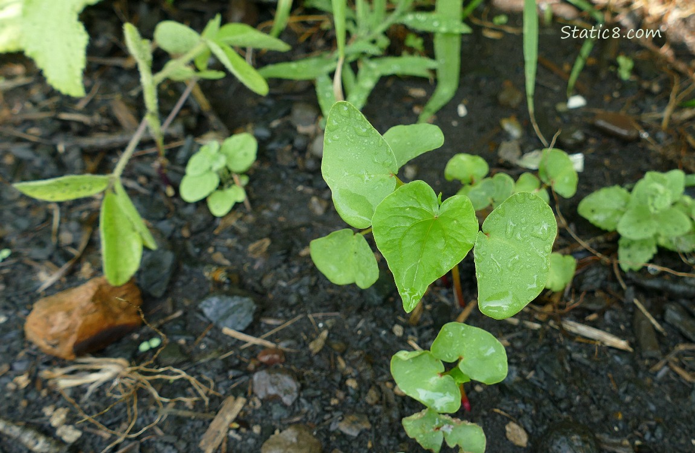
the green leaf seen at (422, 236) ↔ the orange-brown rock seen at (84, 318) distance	6in.
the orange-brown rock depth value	9in.
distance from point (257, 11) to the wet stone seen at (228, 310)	7in.
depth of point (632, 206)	10in.
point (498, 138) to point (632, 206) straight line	3in.
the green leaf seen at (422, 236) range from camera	7in.
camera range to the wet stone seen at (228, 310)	10in.
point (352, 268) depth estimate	8in.
